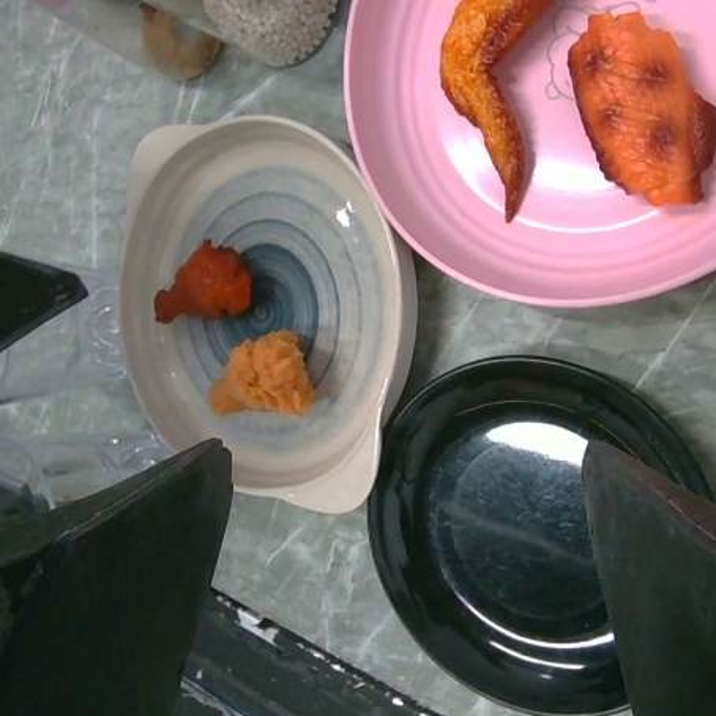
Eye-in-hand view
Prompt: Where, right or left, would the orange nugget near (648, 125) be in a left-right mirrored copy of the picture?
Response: left

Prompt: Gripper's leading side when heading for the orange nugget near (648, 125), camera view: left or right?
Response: right

